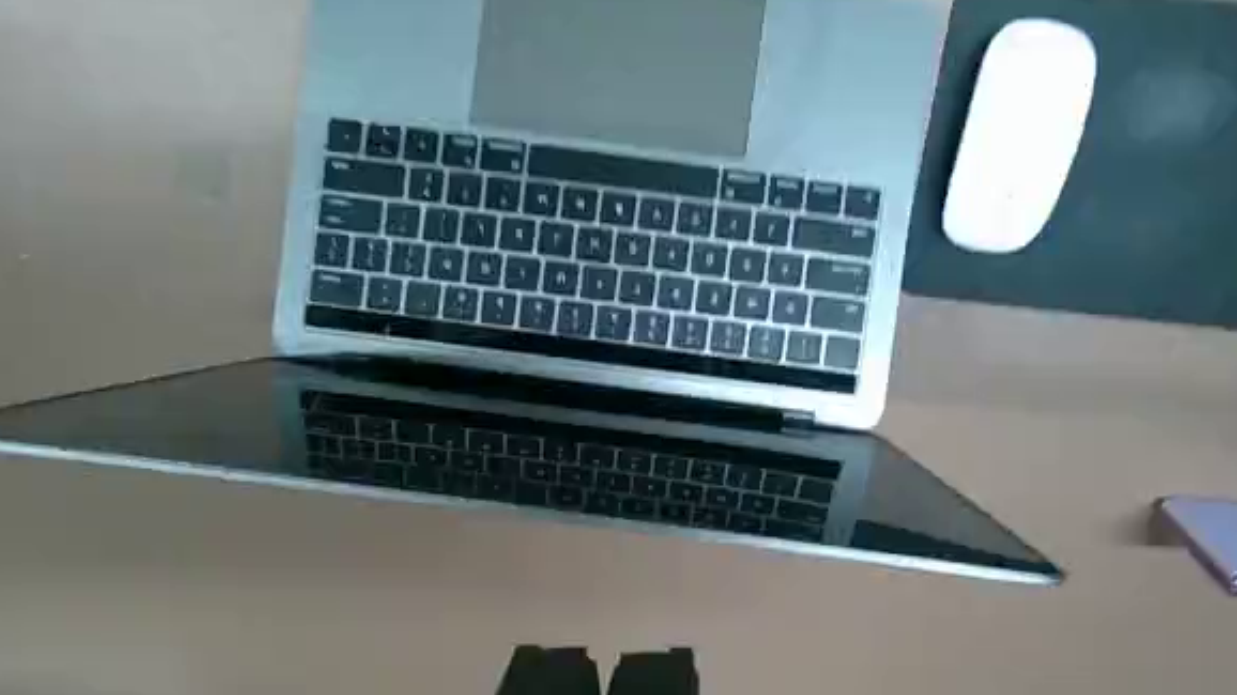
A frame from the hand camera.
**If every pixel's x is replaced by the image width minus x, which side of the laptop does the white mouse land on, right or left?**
left

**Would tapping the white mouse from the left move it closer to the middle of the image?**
no

